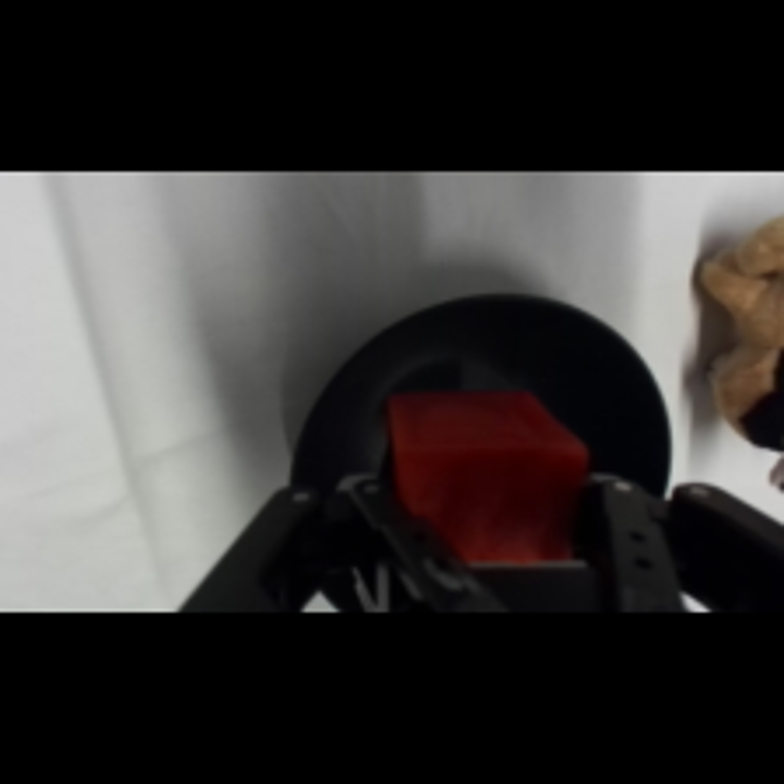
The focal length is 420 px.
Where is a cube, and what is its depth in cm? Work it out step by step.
Position in the image: (481, 477)
Endpoints: (393, 477), (586, 477)
Apparent size = 586 − 393 = 193 px
Real size ≈ 5.4 cm
Depth = focal length × real size / apparent size = 420 × 5.4 / 193 = 11.8 cm
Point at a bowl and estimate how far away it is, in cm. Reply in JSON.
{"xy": [621, 376], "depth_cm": 18.4}
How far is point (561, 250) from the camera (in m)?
0.221
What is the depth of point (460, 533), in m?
0.121
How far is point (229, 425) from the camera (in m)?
0.221
